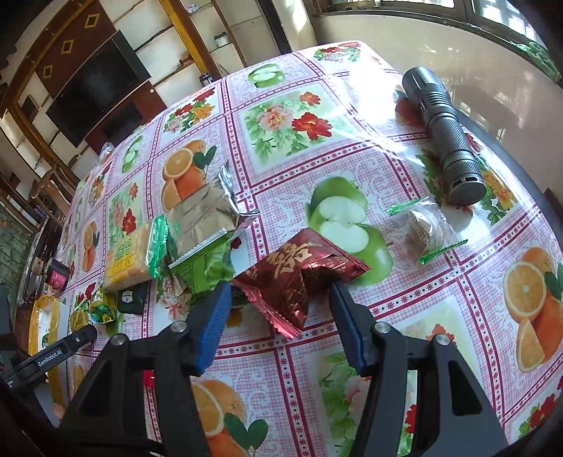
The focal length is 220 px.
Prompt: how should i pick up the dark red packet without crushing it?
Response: gently, with a light grip

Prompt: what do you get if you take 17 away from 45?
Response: 28

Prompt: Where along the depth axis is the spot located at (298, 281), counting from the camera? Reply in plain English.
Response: The spot located at (298, 281) sits about 4.3 inches away.

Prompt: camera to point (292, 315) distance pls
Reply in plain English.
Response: About 4.2 inches from the camera.

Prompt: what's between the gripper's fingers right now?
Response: a dark red shiny packet

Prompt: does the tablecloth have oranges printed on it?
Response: yes, there are oranges printed on it.

